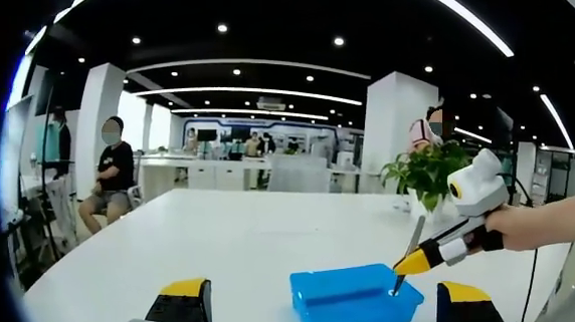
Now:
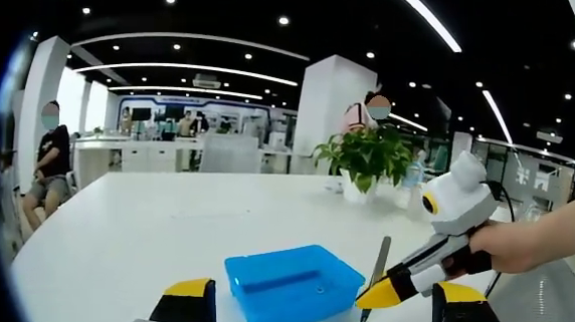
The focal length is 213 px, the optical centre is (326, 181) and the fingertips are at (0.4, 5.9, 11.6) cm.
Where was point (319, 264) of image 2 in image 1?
[382, 282]
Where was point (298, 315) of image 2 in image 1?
out of view
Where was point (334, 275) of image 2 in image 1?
[395, 293]
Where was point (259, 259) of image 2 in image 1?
[324, 275]
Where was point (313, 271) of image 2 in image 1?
[375, 288]
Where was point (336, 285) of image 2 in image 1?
[396, 302]
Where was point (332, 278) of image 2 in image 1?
[393, 296]
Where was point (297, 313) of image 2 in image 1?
out of view
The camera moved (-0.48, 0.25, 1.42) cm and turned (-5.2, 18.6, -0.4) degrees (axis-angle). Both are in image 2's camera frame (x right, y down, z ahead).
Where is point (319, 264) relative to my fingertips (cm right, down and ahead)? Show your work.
In image 1: (382, 282)
Lens distortion: too large to triangulate
Depth by eye: about 35.0 cm
Right of the camera: about -1.2 cm
Down from the camera: about 14.5 cm
Offset = (right, down, depth) - fingertips = (-1.2, 14.5, 35.0) - (0.4, 5.9, 11.6) = (-1.6, 8.6, 23.4) cm
Would the fingertips close on that exact spot? no
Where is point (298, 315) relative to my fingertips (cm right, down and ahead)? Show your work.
In image 1: out of view, so can't triangulate
Depth by eye: about 21.0 cm
Right of the camera: about -3.3 cm
Down from the camera: about 15.6 cm
Offset = (right, down, depth) - fingertips = (-3.3, 15.6, 21.0) - (0.4, 5.9, 11.6) = (-3.7, 9.7, 9.4) cm
Would the fingertips close on that exact spot? no
